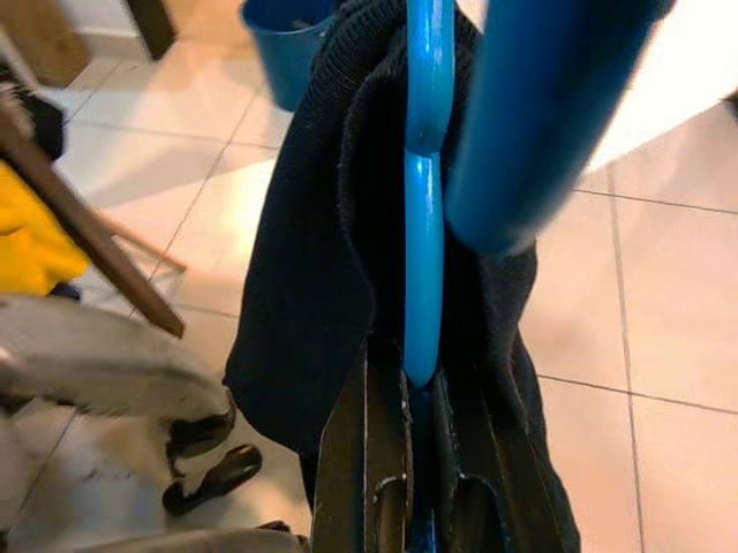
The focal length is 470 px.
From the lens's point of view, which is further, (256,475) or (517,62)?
(256,475)

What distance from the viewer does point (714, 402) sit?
2.915 feet

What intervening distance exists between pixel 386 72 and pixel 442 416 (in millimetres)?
60

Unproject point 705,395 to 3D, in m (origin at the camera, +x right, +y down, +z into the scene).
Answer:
(0.646, 0.241, 0.898)

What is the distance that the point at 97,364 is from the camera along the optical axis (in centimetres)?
41.6

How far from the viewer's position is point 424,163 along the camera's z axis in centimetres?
7.7

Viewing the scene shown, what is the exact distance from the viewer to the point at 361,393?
0.08 metres

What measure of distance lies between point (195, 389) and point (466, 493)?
54.6 cm

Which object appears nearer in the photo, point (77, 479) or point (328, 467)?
point (328, 467)

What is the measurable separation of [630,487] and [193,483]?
2.513 ft

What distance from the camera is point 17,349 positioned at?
1.152 ft

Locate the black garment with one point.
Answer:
[299,288]

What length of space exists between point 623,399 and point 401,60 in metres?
1.00

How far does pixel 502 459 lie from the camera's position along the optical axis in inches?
2.69

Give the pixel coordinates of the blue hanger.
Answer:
(423,206)

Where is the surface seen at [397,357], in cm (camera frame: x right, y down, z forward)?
(0.5, 1.6, 8.4)

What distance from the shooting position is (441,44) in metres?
0.07

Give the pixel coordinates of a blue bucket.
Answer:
(283,42)

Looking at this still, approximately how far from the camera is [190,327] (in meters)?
0.95
